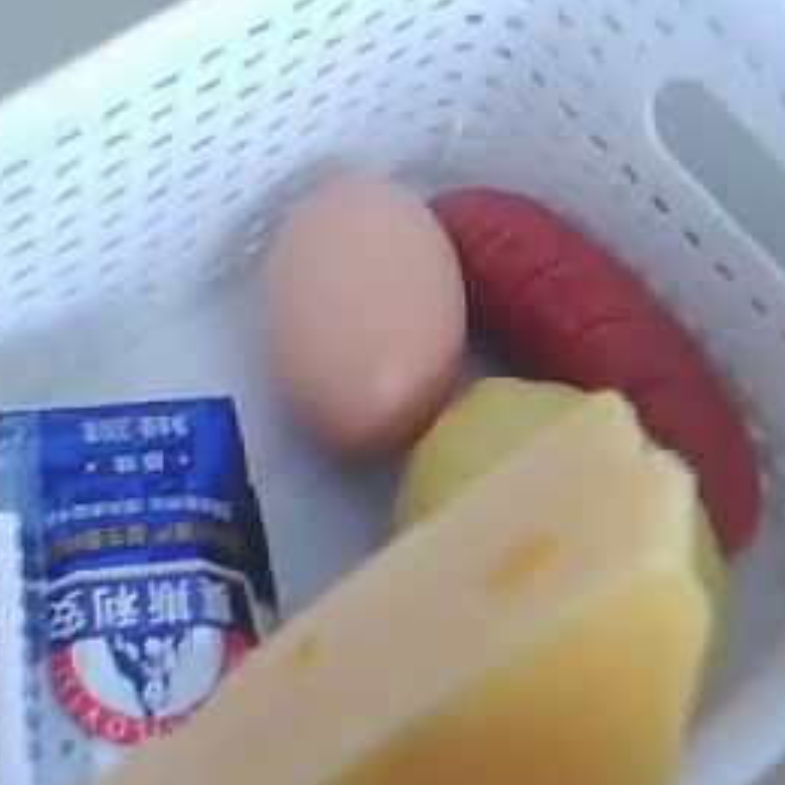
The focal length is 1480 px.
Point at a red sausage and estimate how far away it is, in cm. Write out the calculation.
Location: (554, 300)
Edges: (442, 195), (758, 484)
Span in pixels = sqrt((758 - 442)**2 + (484 - 195)**2) = 428 px
Physical span ~ 8.7 cm
Distance = focal length * physical span / span in pixels = 1480 * 8.7 / 428 = 30.1 cm
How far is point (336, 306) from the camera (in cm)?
28.8
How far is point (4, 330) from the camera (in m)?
0.280
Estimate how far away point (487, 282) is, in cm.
30.4
